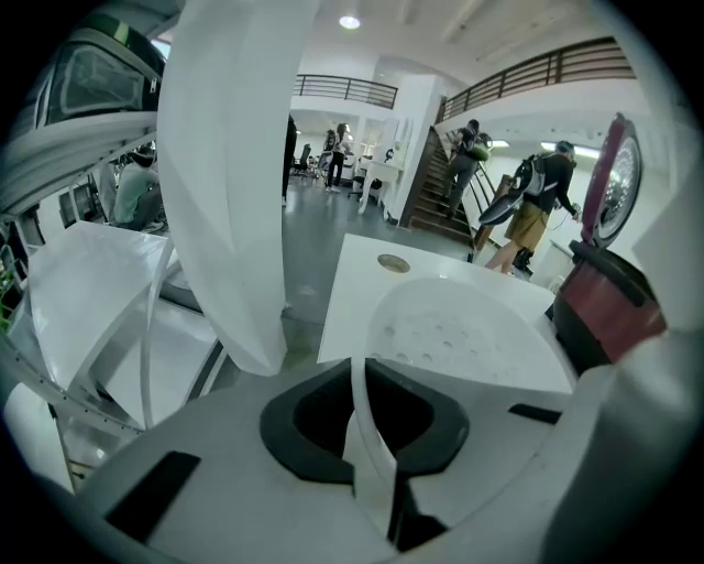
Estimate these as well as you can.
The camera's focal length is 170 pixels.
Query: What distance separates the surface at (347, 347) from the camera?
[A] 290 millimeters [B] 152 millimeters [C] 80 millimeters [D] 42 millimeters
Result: [B]
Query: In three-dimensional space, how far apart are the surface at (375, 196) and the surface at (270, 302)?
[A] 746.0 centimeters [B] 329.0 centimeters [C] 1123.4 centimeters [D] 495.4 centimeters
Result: [B]
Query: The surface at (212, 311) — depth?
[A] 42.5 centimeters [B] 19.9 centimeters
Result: [A]
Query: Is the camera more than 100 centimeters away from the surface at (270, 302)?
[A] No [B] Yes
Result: [A]
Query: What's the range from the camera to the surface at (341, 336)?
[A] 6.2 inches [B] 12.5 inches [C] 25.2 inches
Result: [A]
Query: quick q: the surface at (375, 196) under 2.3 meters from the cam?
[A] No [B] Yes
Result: [A]
